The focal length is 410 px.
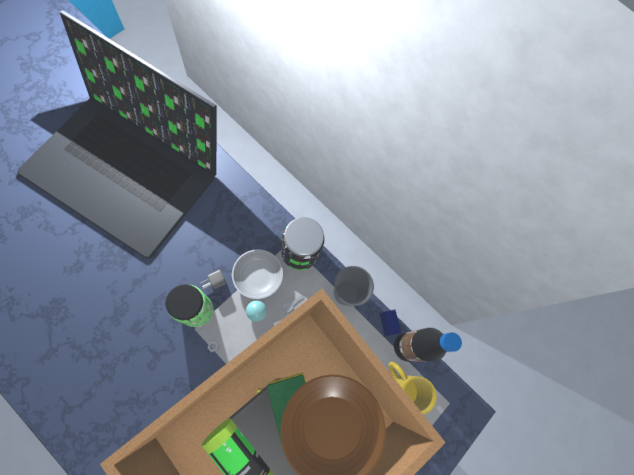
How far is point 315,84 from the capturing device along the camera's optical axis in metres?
1.150

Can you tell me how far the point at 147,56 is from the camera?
1.881 metres

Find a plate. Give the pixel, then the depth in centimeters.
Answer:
(333, 427), 67.3 centimeters

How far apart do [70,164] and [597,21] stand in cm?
99.6

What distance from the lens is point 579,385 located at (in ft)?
5.411

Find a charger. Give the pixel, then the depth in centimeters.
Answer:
[215, 279], 83.9 centimeters

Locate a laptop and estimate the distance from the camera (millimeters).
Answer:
(127, 146), 932 millimeters

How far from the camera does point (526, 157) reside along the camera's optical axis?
79.2cm

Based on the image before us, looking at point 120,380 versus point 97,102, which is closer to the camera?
point 120,380

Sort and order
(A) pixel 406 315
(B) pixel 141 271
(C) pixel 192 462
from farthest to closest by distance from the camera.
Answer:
(A) pixel 406 315 → (B) pixel 141 271 → (C) pixel 192 462

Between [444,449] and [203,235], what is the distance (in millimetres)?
672

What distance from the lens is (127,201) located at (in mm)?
895

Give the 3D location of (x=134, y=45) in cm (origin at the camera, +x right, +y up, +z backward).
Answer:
(-84.3, 88.7, -189.1)

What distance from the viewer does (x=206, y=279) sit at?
2.783 ft

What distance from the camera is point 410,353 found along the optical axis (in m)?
0.779

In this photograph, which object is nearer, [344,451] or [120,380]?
[344,451]

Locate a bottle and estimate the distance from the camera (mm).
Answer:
(425, 345), 719 mm

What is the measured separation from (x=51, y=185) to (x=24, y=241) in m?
0.130

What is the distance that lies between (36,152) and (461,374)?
5.130 feet

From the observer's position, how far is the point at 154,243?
0.875m

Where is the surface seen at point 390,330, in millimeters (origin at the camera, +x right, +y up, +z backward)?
(151, -192, -846)
